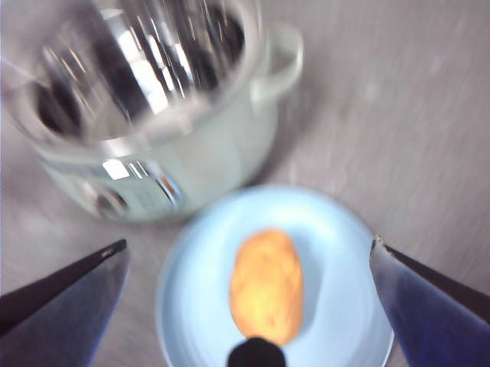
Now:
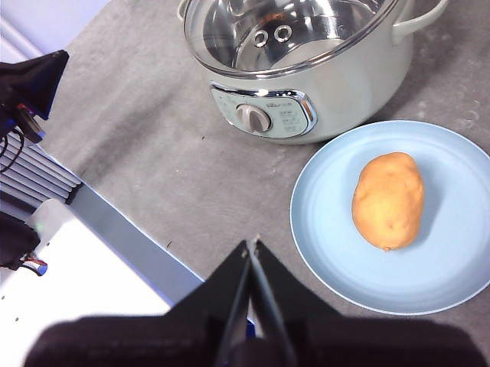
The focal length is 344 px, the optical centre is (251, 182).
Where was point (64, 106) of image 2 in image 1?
out of view
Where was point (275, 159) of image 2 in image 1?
[141, 240]
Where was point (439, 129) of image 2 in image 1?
[311, 196]
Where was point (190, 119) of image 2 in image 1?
[32, 196]
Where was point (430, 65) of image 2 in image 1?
[297, 126]
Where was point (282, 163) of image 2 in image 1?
[150, 244]
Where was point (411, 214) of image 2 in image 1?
[292, 303]
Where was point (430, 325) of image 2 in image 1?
on the gripper
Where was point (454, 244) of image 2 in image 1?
[342, 325]
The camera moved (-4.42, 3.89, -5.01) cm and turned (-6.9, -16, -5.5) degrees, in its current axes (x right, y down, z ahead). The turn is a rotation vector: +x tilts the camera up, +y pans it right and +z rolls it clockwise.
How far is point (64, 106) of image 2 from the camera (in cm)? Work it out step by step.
In image 1: out of view, so can't triangulate
Estimated depth ≈ 65.5 cm
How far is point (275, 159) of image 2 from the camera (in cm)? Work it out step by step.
In image 1: (141, 240)
Lens distortion: small
Without the rotation = (141, 240) rotated by (6.9, 16, 5.5) degrees = (238, 190)
Shift in x = 238 − 275 = -37 px
Pixels from centre = 238 − 251 = -13 px
Depth = (focal length × move right − pixels from centre × move ahead) ÷ shift = (344 × (-4.42) − (-13) × (-5.01)) ÷ (-37) = (-1520.48 − 65.13) ÷ (-37) = -1585.61 ÷ (-37) = 42.9 cm
